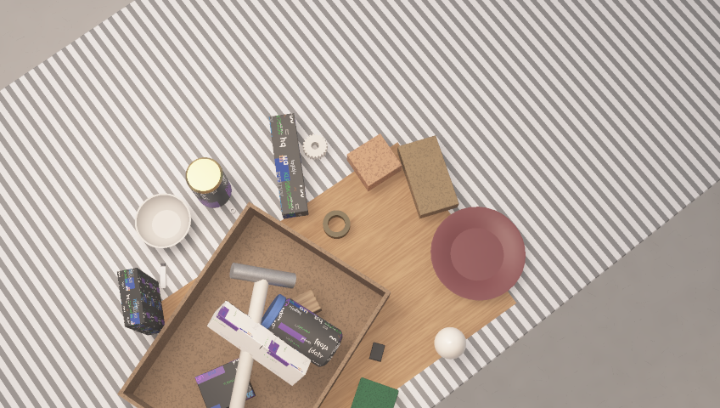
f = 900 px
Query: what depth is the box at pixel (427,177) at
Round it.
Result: About 1.7m.
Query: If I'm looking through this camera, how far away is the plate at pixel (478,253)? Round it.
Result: The camera is 1.7m from the plate at pixel (478,253).
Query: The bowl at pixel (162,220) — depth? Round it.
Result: Close to 1.7m.
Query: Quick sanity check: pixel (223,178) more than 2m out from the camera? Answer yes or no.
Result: No
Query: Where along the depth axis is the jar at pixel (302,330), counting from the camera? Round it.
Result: Roughly 1.5m from the viewpoint.
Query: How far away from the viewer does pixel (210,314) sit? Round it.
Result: 1.6m, roughly.
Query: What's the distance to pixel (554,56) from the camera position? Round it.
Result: It's roughly 1.8m from the lens.
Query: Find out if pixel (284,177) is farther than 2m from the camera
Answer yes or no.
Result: No
